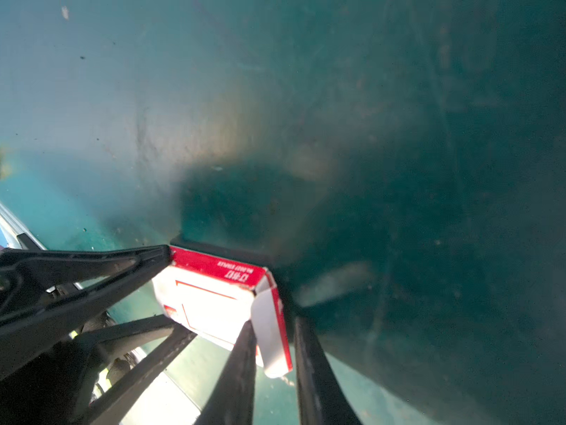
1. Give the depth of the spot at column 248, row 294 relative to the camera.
86 mm
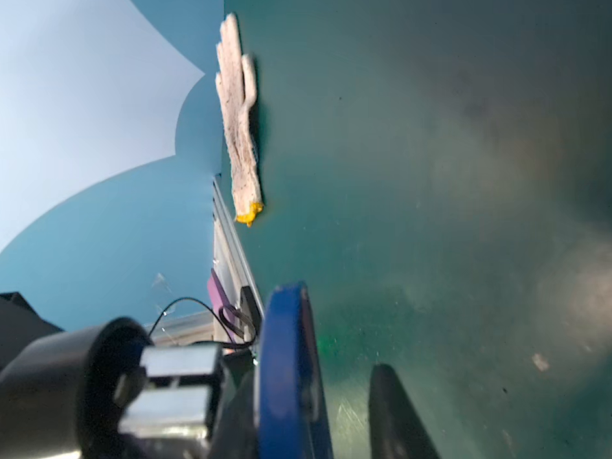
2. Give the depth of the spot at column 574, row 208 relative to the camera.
131 mm
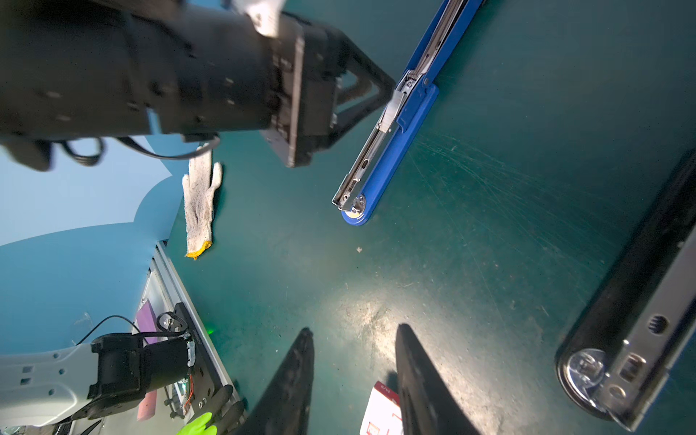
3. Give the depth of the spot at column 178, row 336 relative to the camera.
413 mm
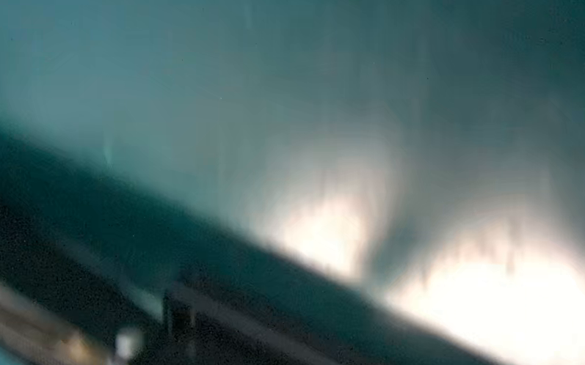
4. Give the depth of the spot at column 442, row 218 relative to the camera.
86 mm
